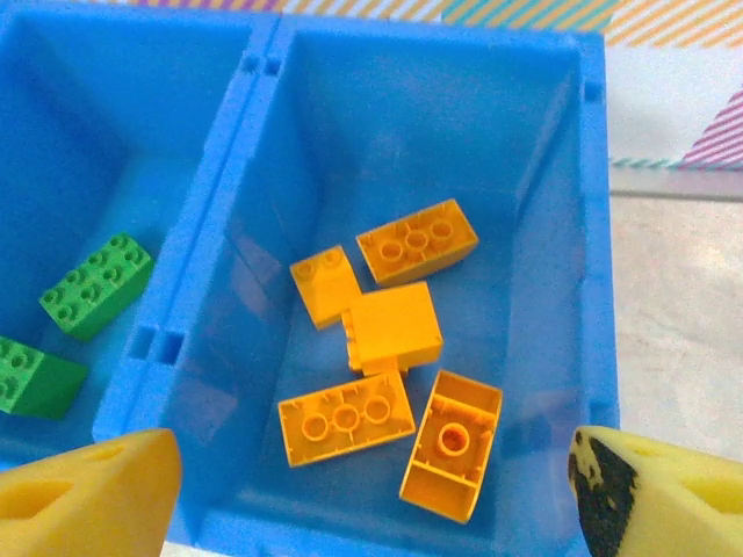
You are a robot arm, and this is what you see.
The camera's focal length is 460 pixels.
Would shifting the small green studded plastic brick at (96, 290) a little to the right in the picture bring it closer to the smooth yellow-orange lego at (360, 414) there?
yes

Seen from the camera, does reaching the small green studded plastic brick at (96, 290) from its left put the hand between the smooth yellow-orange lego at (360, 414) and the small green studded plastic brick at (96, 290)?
no

